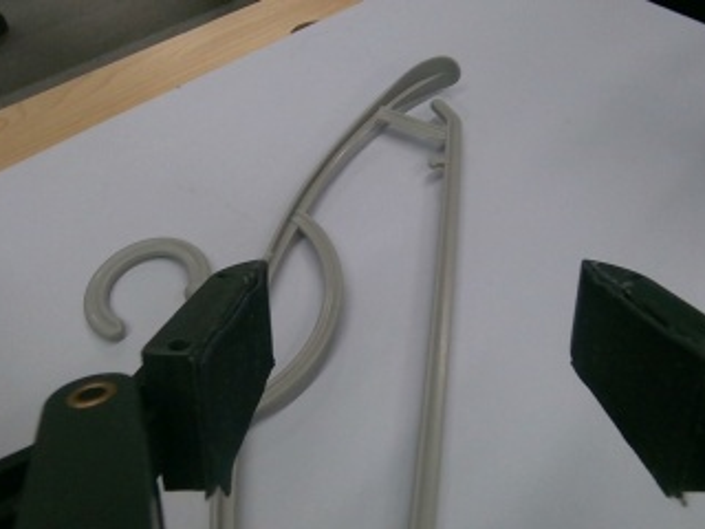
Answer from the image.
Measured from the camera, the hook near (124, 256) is 26.5 centimetres away.
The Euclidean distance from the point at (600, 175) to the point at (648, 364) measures 27.0 centimetres.
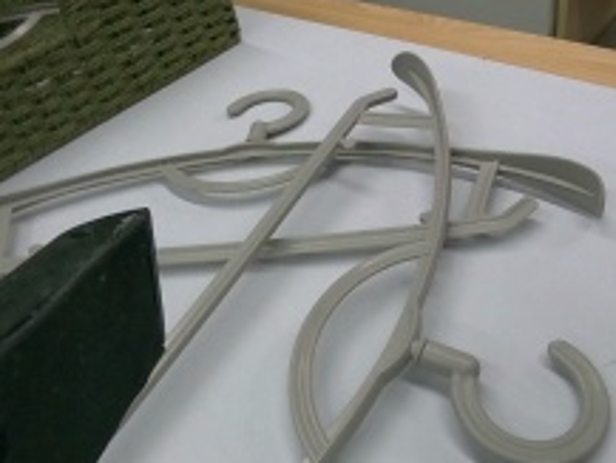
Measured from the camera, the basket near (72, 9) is 45.7 centimetres away.
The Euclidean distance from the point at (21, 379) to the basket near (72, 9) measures 44.9 centimetres.
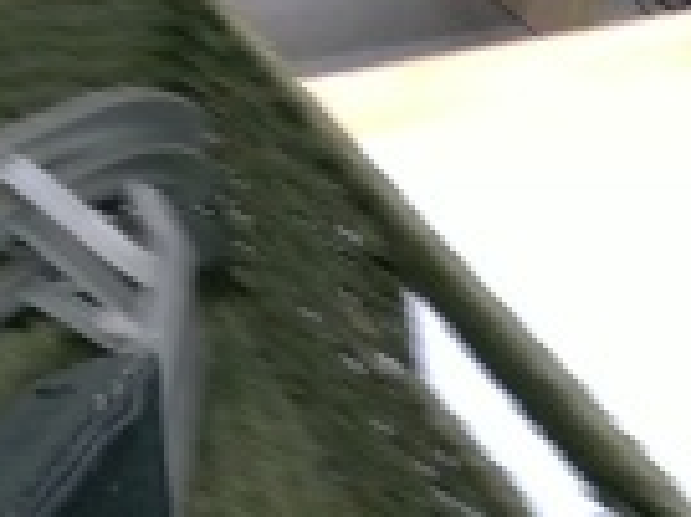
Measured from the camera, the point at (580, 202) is 46.1 centimetres away.
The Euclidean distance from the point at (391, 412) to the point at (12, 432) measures 20.5 centimetres.
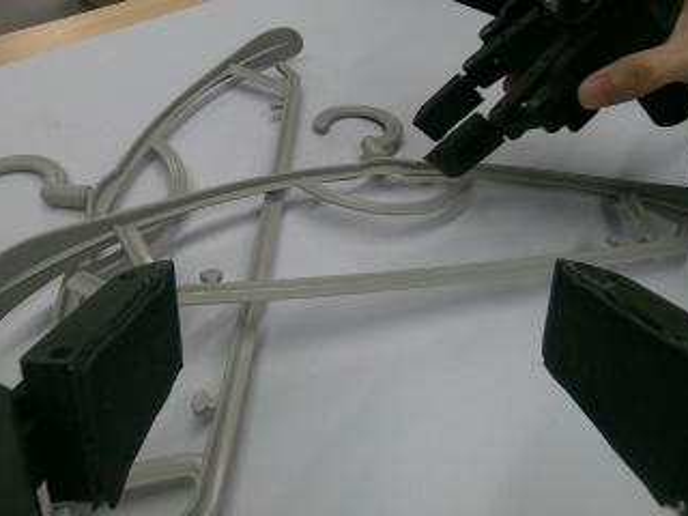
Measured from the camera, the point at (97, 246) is 22.2 centimetres away.
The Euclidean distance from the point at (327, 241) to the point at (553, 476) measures 15.5 centimetres.
